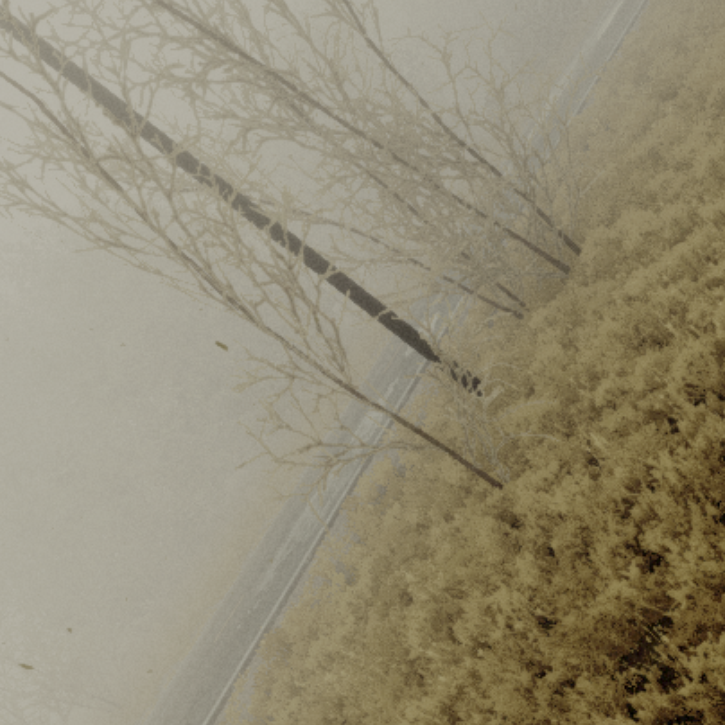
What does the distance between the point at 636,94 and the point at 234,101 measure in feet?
31.6

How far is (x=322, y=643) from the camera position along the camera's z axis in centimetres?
929

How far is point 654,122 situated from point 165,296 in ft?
89.1

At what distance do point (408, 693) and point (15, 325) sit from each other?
1354 inches

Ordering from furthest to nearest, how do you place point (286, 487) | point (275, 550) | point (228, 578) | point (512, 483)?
point (286, 487), point (228, 578), point (275, 550), point (512, 483)

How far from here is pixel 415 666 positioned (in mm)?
6958

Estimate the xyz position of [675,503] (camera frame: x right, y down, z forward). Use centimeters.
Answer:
(273, 123, 459)

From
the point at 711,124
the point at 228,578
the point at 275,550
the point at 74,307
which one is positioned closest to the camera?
the point at 711,124

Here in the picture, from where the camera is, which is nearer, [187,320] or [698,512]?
[698,512]

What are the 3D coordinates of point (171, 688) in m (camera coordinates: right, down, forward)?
(-5.99, 10.38, 17.72)

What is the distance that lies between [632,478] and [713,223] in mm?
3937

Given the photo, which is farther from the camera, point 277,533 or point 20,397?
point 20,397

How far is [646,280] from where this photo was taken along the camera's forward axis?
7904mm

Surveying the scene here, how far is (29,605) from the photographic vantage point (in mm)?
30855

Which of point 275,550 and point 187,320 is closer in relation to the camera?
point 275,550

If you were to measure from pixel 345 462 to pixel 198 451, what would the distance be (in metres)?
29.5

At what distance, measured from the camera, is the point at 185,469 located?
33.1 metres

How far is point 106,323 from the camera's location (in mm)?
33127

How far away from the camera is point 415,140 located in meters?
10.3

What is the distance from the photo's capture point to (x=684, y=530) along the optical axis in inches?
173

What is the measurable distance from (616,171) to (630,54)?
7.84 meters

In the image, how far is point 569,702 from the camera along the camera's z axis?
13.8 ft
